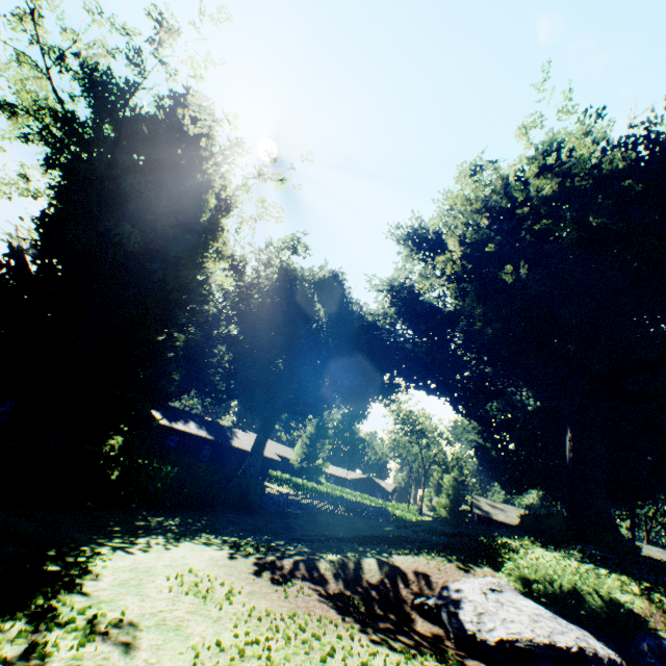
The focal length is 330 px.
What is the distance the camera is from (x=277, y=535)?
15750 millimetres

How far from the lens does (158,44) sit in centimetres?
1193

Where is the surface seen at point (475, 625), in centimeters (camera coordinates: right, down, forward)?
(329, 679, 772)

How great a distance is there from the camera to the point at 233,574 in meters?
7.68

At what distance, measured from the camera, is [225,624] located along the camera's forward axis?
17.9 feet

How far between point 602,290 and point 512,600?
2130cm

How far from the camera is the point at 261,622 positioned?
5895mm

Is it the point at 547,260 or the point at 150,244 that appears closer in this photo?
the point at 150,244

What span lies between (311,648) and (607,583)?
8307 mm

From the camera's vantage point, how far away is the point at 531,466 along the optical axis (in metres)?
36.7

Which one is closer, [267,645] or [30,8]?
[267,645]

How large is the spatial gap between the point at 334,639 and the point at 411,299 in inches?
1024

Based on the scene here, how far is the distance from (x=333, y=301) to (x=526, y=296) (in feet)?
61.4

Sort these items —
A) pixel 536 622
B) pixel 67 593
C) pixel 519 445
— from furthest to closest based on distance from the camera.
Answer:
pixel 519 445
pixel 536 622
pixel 67 593

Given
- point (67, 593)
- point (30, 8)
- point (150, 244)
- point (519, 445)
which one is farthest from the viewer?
point (519, 445)

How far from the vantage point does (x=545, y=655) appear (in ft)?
23.2

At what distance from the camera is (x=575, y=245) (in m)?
17.3

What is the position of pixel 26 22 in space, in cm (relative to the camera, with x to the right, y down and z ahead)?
(-1264, -1281, 1373)

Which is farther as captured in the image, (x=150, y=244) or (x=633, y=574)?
(x=150, y=244)

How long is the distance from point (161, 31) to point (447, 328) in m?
22.1

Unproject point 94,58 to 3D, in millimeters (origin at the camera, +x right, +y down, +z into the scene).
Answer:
(-9497, -10904, 13242)

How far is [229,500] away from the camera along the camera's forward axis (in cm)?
2036

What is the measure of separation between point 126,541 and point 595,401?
2845cm
